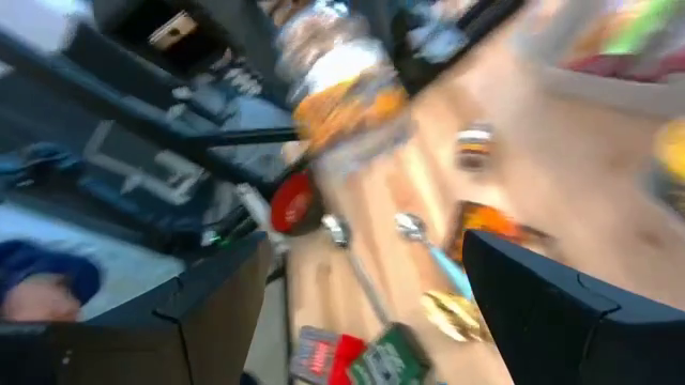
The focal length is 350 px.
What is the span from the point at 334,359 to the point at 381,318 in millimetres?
78

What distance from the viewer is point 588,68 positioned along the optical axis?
1.075ft

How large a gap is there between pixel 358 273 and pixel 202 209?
9.128ft

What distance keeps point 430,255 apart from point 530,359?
36.4 cm

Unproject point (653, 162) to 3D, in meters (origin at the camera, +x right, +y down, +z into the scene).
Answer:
(0.282, -0.025, 0.311)

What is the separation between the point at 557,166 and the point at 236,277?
39.0cm

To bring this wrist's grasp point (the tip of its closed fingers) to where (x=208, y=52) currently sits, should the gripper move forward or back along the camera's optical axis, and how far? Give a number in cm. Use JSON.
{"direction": "forward", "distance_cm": 8.4}

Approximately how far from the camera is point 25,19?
9.285 feet

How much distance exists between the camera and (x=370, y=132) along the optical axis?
125 mm

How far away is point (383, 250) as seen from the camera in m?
0.49

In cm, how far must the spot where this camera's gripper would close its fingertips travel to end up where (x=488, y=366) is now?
29.8

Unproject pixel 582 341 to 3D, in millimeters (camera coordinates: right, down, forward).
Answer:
(43, 27, 62)

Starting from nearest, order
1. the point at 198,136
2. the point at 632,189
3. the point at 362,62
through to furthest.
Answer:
the point at 362,62 < the point at 632,189 < the point at 198,136

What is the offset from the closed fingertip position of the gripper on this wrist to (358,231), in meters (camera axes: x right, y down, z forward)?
(0.016, 0.046, 0.434)

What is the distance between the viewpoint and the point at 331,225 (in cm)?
55.5

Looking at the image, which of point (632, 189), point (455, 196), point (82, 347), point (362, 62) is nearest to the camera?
point (82, 347)

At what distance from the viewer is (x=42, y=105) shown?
2.58 meters

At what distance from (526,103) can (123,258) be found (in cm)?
272.0

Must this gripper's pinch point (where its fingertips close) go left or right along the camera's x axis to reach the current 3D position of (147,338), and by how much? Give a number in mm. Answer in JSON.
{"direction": "left", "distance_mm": 39}

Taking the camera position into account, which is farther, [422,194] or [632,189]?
[422,194]

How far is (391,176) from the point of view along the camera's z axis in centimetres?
54.5

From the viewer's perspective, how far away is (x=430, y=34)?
0.55 metres

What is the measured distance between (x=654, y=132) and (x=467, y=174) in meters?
0.18

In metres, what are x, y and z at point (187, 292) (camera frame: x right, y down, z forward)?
(-0.030, 0.020, 0.068)

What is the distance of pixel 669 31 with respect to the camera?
0.28m

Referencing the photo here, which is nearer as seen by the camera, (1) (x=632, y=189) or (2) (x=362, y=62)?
(2) (x=362, y=62)

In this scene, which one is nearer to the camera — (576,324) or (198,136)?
(576,324)
